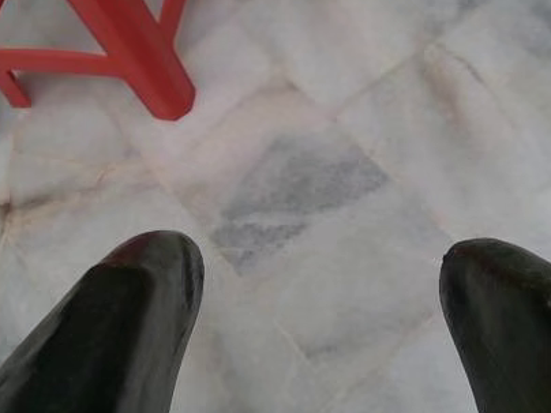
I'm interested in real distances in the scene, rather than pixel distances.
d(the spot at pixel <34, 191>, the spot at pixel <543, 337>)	91 centimeters
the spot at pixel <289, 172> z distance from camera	80 centimeters
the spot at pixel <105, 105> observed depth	91 centimeters
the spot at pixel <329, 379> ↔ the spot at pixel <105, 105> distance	57 centimeters
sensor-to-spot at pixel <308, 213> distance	77 centimeters
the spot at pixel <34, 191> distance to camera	88 centimeters
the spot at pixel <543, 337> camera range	7 centimeters
